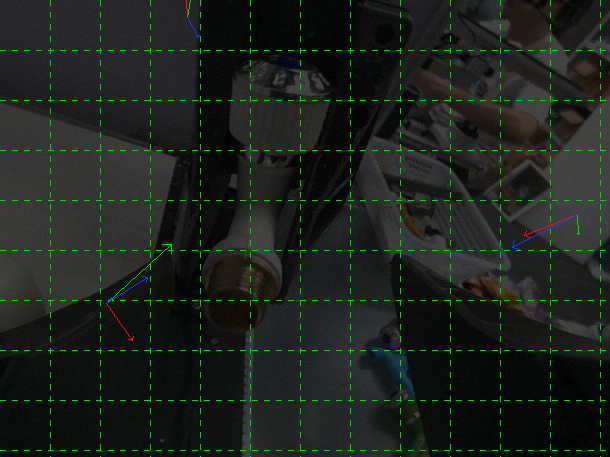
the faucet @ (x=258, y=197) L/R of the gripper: left
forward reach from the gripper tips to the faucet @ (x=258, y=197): 1.3 inches
